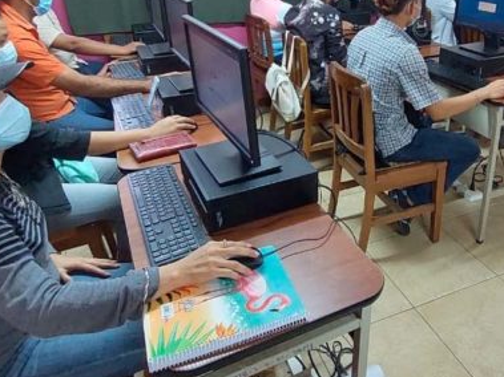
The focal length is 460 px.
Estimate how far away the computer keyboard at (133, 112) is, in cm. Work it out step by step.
Endpoints: (113, 119), (156, 119)
Real span: about 18.1 cm
Apparent span = 156 - 113 = 43 px
Distance from the camera = focal length * real span / apparent span = 460 * 18.1 / 43 = 193.6 cm
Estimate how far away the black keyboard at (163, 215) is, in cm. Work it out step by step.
Endpoints: (156, 166), (180, 258)
Real span: about 24.4 cm
Apparent span = sqrt((180 - 156)^2 + (258 - 166)^2) = 95 px
Distance from the camera = focal length * real span / apparent span = 460 * 24.4 / 95 = 118.1 cm
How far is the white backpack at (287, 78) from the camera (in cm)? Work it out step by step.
Endpoints: (297, 36), (280, 119)
Real span: about 36.5 cm
Apparent span = sqrt((297 - 280)^2 + (119 - 36)^2) = 85 px
Distance from the camera = focal length * real span / apparent span = 460 * 36.5 / 85 = 197.5 cm
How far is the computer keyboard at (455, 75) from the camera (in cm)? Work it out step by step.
Endpoints: (427, 62), (489, 83)
Real span: about 32.7 cm
Apparent span = sqrt((489 - 427)^2 + (83 - 62)^2) = 65 px
Distance from the camera = focal length * real span / apparent span = 460 * 32.7 / 65 = 231.4 cm
